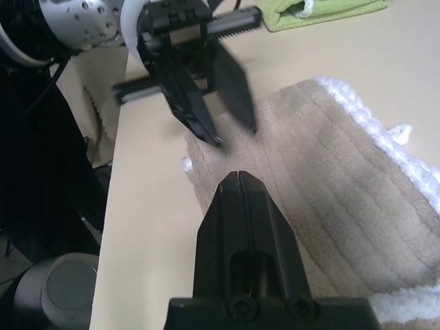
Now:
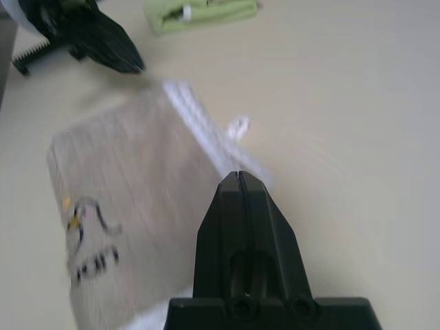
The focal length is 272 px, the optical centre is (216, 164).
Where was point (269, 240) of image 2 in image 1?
on the gripper
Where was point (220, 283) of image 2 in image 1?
on the gripper
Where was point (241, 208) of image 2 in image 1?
on the gripper
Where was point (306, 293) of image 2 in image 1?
on the gripper
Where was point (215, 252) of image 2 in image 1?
on the gripper
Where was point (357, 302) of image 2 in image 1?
on the gripper
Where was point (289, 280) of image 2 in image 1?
on the gripper
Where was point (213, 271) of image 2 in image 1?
on the gripper
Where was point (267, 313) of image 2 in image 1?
on the gripper
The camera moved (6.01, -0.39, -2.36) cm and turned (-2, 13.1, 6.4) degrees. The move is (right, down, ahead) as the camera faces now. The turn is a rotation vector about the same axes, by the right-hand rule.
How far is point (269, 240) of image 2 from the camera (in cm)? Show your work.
Same point in image 1: it moves with the camera, so can't triangulate
Depth ≈ 8.2 cm
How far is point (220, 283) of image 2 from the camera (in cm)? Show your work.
Same point in image 1: it moves with the camera, so can't triangulate
Depth ≈ 7.4 cm
